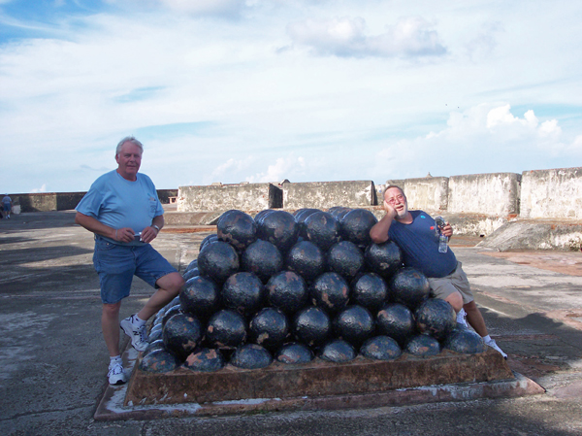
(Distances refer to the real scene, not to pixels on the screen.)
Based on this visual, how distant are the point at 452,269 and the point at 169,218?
42.6 ft

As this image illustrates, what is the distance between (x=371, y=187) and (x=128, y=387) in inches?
468

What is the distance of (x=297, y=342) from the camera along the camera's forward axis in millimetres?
2887

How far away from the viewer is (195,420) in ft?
8.18

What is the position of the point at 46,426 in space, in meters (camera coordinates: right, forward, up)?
(-1.25, 2.45, -1.06)

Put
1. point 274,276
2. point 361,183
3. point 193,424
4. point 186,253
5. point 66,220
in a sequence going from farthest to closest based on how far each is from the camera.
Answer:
point 66,220
point 361,183
point 186,253
point 274,276
point 193,424

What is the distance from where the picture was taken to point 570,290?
572 cm

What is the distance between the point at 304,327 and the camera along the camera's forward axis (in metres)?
2.84

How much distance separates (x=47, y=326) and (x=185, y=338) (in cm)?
215

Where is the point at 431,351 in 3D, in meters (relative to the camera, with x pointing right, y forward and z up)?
(0.83, 2.85, -0.79)

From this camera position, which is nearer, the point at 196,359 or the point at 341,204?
the point at 196,359

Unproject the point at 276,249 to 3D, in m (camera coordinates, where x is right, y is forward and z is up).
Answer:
(-0.09, 3.06, -0.20)

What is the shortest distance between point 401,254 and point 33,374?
2.53 m

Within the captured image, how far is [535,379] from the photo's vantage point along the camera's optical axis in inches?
118

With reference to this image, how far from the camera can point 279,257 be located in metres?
3.03

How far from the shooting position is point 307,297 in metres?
2.97

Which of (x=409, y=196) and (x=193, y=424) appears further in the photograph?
(x=409, y=196)

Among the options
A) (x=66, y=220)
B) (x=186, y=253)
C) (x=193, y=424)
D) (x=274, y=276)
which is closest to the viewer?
(x=193, y=424)

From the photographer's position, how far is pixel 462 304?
10.2 ft

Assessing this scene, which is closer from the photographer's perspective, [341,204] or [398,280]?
[398,280]

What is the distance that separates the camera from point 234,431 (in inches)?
94.0

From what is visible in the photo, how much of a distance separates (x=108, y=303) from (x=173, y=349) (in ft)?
1.82

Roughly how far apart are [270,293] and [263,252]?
265 mm
